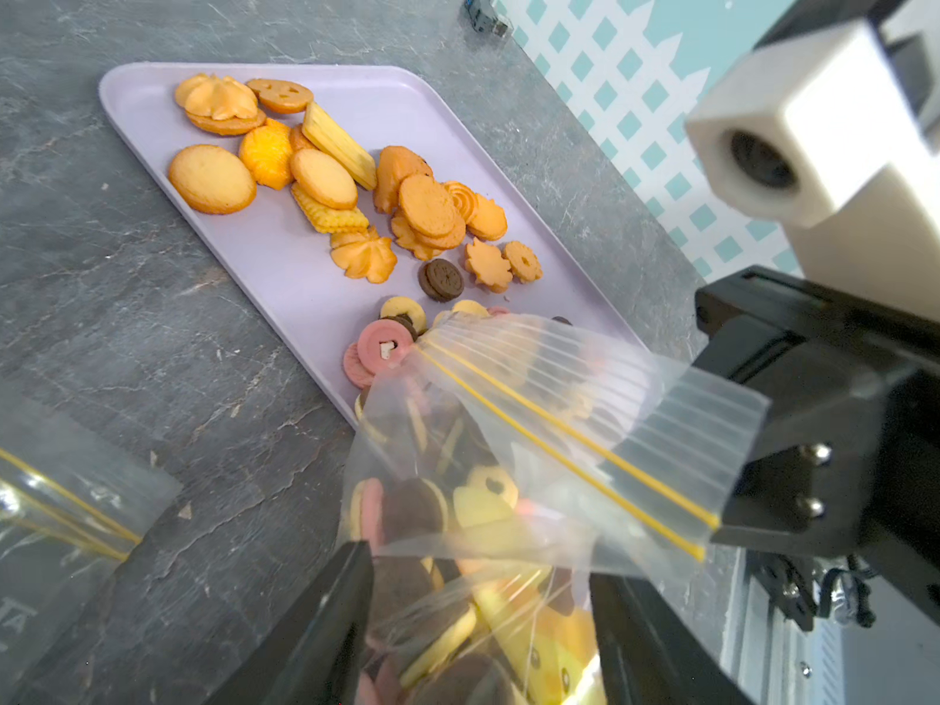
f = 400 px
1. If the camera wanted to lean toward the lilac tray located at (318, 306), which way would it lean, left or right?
left
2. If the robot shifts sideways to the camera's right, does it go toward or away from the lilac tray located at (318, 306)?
away from
